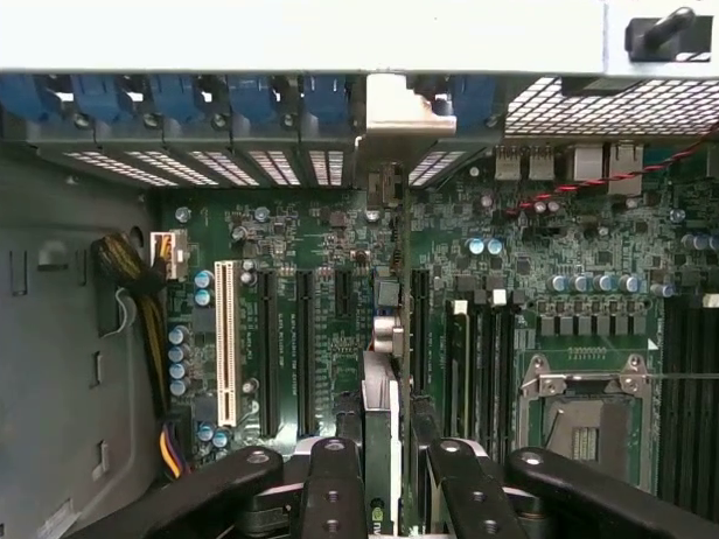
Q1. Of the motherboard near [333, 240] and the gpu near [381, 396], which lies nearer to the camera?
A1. the gpu

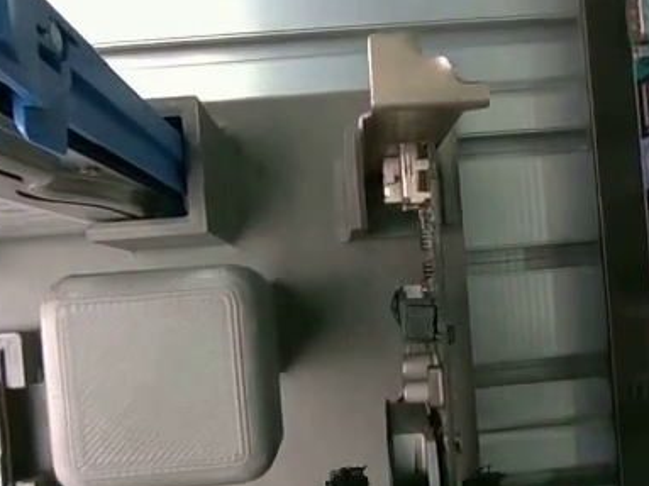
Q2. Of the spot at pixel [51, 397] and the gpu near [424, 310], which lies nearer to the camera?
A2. the spot at pixel [51, 397]

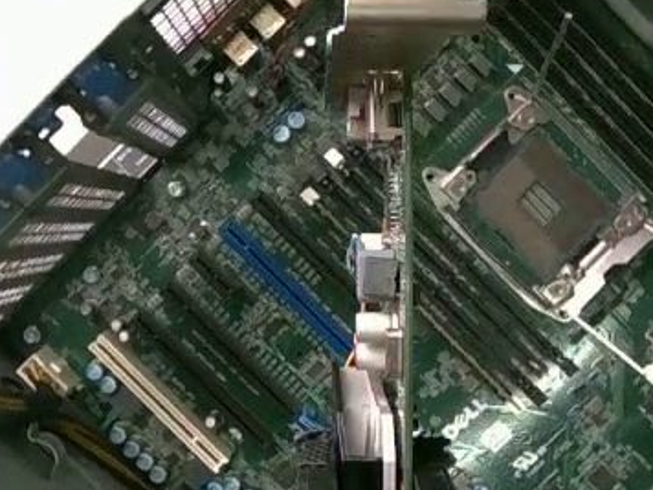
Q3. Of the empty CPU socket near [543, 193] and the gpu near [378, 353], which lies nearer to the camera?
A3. the gpu

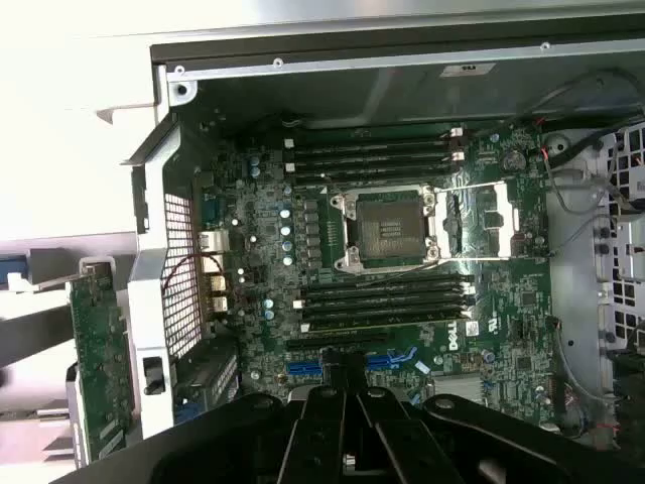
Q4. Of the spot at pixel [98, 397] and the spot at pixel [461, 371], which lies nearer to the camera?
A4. the spot at pixel [98, 397]

